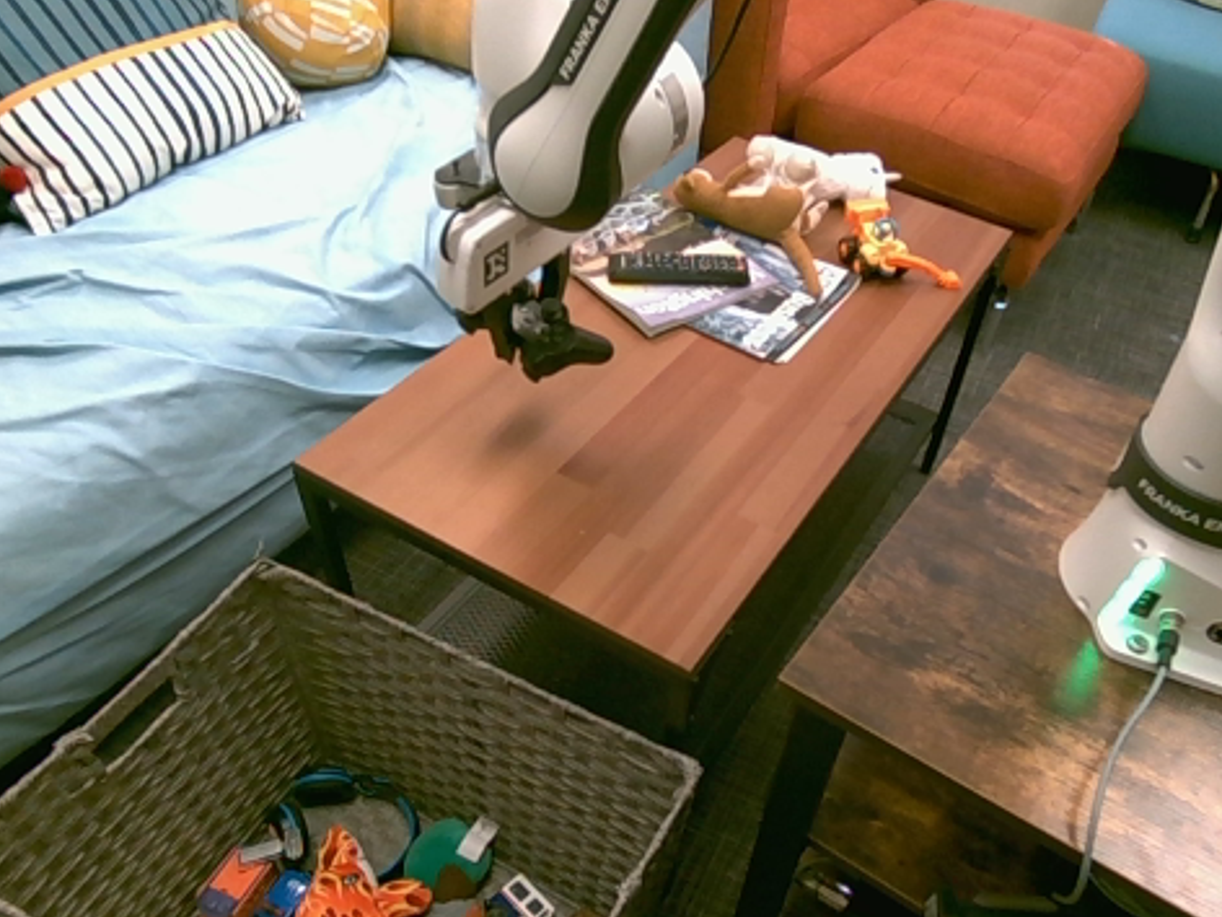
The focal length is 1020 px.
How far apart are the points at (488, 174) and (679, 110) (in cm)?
17.3
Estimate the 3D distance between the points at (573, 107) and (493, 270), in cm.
21.0
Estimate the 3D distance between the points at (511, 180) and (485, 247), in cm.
5.5
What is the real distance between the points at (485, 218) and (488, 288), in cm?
5.7
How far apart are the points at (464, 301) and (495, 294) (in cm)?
3.5
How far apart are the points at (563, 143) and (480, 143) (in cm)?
15.9
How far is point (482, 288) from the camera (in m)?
0.821
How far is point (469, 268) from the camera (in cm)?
79.3
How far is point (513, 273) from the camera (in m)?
0.848
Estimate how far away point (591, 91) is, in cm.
62.9
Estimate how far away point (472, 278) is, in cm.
80.1
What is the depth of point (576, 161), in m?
0.653
